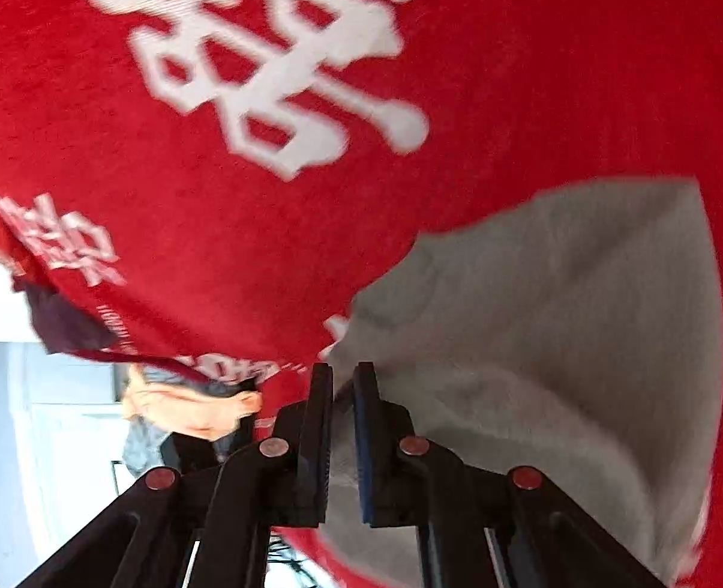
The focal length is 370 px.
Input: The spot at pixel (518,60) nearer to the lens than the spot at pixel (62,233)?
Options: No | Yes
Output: Yes
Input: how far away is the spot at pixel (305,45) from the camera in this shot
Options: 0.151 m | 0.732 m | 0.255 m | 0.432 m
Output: 0.151 m
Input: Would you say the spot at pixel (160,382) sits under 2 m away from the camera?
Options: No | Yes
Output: Yes
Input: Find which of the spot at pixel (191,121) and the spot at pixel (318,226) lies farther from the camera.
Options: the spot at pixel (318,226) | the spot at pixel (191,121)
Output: the spot at pixel (318,226)
